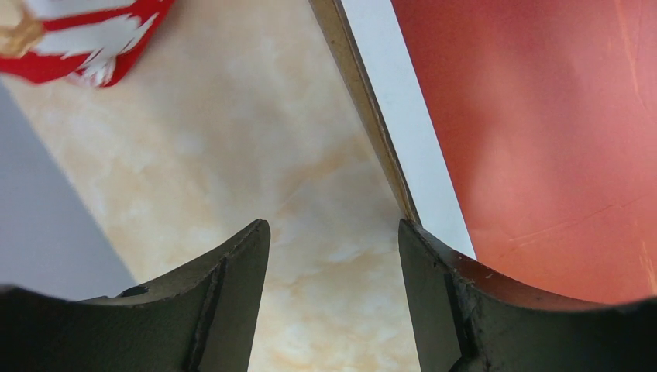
State whether the red cloth near <97, 34> appears left or right of the gripper.
[A] right [B] left
B

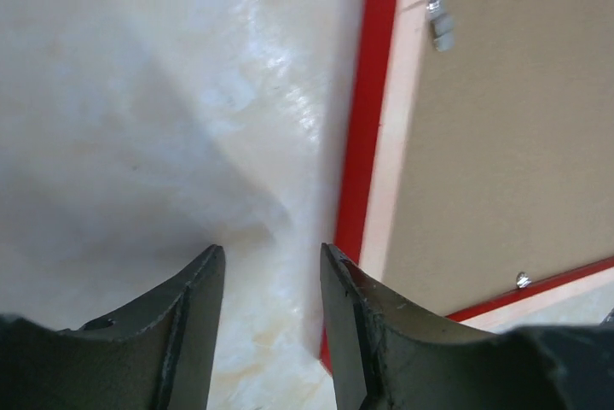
State whether the small metal clip near <441, 19> appears left or right of the gripper.
[A] left [B] right
B

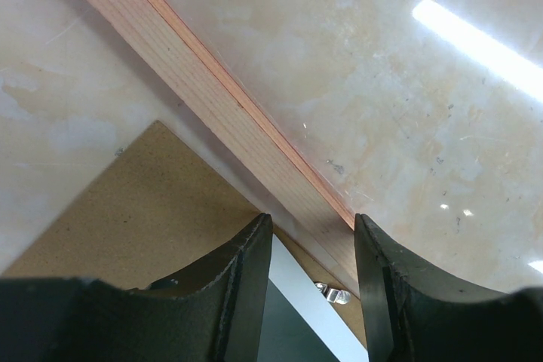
State whether the metal clip near <336, 296> appears left or right of the gripper.
[A] right [B] left
A

